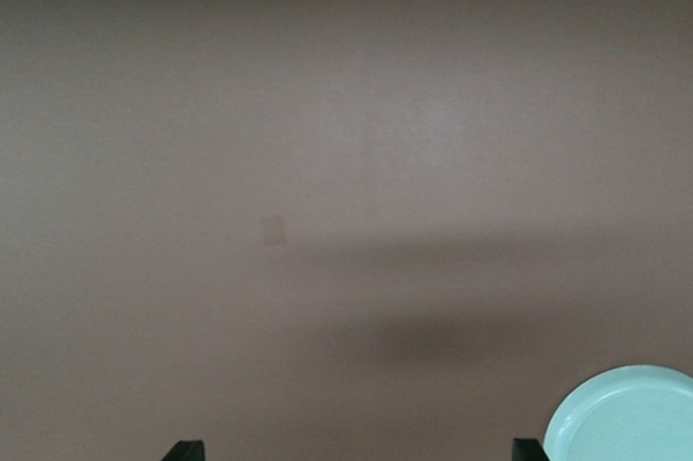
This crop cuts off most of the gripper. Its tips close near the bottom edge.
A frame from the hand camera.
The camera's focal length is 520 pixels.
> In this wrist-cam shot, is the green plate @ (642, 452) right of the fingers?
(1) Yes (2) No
1
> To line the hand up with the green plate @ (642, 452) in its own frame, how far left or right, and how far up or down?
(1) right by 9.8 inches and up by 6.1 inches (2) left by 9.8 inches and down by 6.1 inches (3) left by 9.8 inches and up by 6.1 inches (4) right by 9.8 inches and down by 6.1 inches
4
